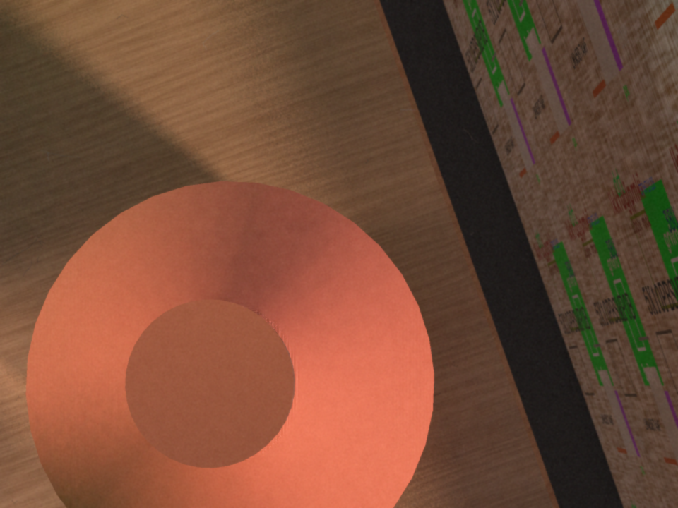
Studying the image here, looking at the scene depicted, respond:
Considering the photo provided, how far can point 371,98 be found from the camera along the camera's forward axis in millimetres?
687

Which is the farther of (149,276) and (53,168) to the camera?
(53,168)

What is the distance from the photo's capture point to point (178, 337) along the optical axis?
0.371 meters

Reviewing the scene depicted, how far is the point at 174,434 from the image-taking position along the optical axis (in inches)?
14.56

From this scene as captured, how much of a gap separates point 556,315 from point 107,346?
977mm

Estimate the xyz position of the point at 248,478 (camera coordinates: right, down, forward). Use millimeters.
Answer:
(-17, 43, 401)

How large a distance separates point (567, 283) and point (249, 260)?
86.2 centimetres

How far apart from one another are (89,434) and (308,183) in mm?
275

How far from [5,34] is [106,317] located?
0.954ft

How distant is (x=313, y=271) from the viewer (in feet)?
1.386

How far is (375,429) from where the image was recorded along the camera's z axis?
426mm

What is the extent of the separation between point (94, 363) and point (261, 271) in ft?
0.125

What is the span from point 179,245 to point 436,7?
98.6 centimetres

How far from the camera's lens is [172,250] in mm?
422

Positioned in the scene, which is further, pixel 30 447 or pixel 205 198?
pixel 30 447

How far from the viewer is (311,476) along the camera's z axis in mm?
413

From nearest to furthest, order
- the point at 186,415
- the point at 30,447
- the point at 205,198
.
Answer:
the point at 186,415 < the point at 205,198 < the point at 30,447

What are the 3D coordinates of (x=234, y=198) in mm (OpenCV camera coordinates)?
(-22, -12, 443)

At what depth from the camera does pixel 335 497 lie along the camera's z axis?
1.398 ft

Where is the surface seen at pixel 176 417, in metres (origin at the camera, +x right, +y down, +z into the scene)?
(-0.029, 0.029, 0.370)

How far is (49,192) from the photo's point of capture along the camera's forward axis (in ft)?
2.246

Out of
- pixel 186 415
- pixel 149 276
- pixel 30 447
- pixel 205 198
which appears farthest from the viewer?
pixel 30 447
